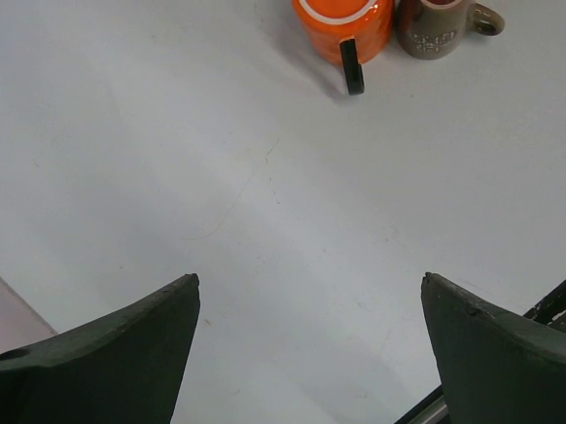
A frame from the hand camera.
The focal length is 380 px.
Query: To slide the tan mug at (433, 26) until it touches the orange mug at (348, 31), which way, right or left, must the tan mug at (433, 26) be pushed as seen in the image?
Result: Left.
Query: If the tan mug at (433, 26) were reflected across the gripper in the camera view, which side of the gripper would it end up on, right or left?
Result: Left.
